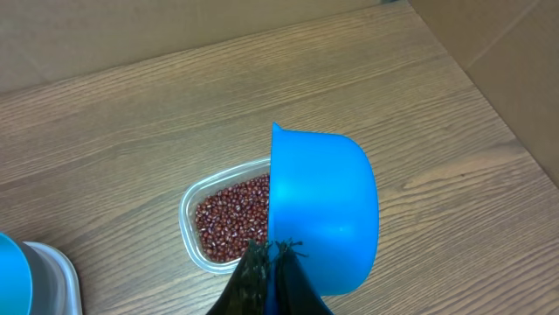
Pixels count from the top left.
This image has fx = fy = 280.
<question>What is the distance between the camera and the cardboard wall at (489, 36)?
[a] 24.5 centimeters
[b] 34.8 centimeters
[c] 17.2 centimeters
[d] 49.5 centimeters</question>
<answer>[d]</answer>
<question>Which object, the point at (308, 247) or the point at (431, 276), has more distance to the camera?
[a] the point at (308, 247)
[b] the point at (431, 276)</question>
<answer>[b]</answer>
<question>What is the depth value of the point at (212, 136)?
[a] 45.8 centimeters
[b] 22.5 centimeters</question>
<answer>[a]</answer>
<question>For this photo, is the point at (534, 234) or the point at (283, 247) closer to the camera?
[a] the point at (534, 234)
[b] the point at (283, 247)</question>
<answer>[b]</answer>
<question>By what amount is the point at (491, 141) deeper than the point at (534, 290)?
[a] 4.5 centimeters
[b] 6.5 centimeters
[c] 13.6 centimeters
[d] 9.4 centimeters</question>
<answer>[d]</answer>
